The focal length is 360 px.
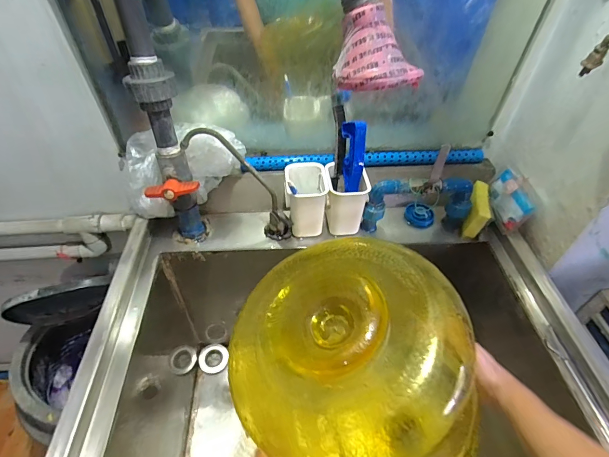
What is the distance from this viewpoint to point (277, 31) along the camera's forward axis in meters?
1.057

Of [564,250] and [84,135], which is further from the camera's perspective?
[84,135]

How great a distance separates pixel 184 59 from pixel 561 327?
74.7 cm

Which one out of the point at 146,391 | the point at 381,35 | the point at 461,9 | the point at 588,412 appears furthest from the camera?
the point at 461,9

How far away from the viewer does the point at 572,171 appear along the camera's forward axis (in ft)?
1.862

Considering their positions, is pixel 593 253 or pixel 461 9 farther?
pixel 461 9

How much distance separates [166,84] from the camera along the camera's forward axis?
20.31 inches

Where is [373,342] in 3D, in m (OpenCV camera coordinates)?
(0.064, 0.106, 0.335)

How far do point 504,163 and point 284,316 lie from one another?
0.584 metres

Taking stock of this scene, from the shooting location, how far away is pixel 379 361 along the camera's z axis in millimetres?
321

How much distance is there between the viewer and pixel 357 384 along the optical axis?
0.316m

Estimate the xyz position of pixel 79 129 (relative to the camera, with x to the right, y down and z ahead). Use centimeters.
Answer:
(-42.9, -18.8, 68.2)

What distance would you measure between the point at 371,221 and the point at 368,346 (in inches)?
14.52

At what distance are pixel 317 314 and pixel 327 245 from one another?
0.093 metres

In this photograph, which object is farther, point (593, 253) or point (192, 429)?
point (192, 429)

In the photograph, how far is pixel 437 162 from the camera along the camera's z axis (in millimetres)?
577

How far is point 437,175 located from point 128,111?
56.7 cm

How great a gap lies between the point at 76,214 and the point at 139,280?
34.1 centimetres

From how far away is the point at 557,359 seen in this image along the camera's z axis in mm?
529

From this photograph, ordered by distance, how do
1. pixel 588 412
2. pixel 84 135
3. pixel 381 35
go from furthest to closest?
pixel 84 135, pixel 588 412, pixel 381 35

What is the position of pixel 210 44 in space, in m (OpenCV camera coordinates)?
(-0.313, -0.616, 1.198)

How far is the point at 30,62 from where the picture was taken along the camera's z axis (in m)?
0.596

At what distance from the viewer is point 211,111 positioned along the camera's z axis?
2.243 ft
